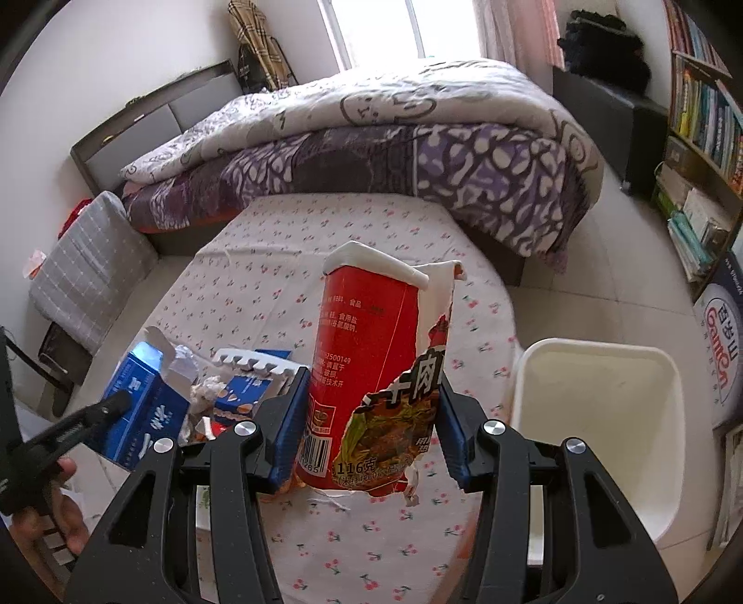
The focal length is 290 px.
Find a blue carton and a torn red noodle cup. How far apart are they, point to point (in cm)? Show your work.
Blue carton: at (158, 410), depth: about 19.4 cm
Torn red noodle cup: at (385, 313), depth: about 9.2 cm
Gap across the image: about 21.9 cm
Depth gap = 19.4 - 9.2 = 10.2 cm
Distance = sqrt(gap across the image^2 + depth gap^2) = sqrt(21.9^2 + 10.2^2) = 24.2 cm
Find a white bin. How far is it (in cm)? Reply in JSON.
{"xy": [584, 405], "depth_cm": 30.7}
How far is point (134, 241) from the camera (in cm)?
104.6
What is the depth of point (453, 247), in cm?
37.6
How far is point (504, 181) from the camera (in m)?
0.396
